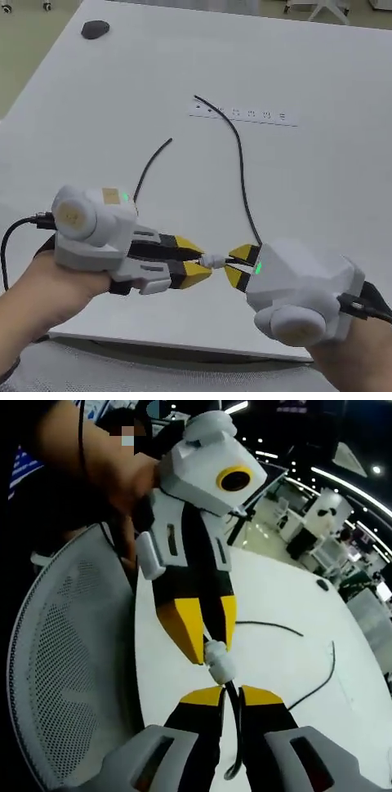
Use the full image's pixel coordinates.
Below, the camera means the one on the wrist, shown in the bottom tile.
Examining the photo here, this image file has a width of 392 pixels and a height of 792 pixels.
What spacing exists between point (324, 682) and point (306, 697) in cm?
11.5

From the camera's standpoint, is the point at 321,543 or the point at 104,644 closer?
the point at 104,644

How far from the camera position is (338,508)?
3772 millimetres

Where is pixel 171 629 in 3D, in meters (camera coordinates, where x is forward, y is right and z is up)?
(0.114, -0.017, -0.022)

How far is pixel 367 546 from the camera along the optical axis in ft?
6.99

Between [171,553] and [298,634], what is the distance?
0.50m

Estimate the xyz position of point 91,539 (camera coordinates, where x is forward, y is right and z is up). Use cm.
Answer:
(23.0, -17.2, 9.0)

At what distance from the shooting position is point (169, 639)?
0.32 meters

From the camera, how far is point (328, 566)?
2307mm

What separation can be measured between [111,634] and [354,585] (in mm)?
2954

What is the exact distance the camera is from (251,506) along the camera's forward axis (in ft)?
2.17

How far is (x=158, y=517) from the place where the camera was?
0.11 metres

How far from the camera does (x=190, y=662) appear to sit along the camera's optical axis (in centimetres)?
30.2

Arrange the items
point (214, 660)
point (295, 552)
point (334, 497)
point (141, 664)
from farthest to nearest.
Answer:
1. point (334, 497)
2. point (295, 552)
3. point (141, 664)
4. point (214, 660)

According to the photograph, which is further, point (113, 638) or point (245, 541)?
point (245, 541)

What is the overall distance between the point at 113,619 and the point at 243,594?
1.167 feet

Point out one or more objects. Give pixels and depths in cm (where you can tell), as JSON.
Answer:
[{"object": "cable", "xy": [237, 723]}, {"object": "mesh chair", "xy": [71, 670]}, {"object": "gland", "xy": [219, 660], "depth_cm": 11.0}]

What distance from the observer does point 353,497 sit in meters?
2.96
